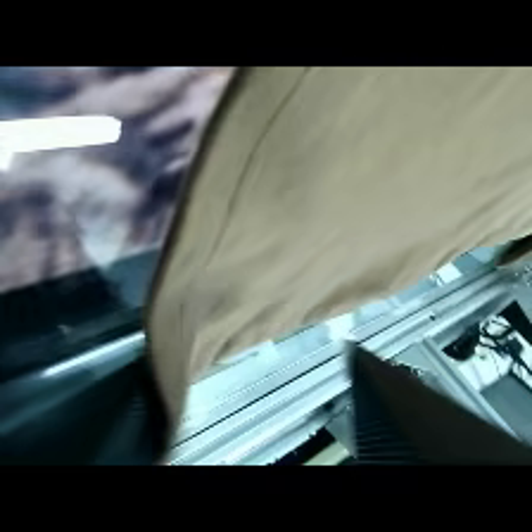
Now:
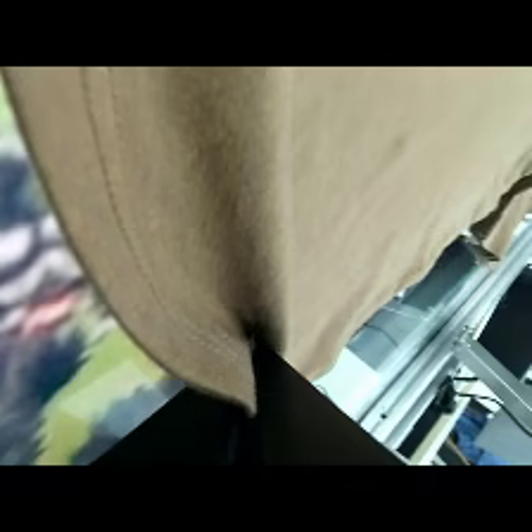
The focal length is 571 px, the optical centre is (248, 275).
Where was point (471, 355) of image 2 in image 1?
[522, 296]
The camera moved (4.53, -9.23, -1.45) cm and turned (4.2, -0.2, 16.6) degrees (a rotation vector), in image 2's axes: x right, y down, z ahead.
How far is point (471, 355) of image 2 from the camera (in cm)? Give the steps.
Match in image 1: (522, 296)
Lens distortion: small
Corrected for the turn = (522, 296) rotated by (-4.2, 0.2, -16.6) degrees = (525, 258)
Shift in y = 258 - 355 = -97 px
Pixels from centre = 258 - 275 = -17 px
Depth = (focal length * move down - pixels from centre * move ahead) / shift = (571 * (-9.23) - (-17) * (-1.45)) / (-97) = (-5270.33 - 24.65) / (-97) = -5294.98 / (-97) = 54.6 cm
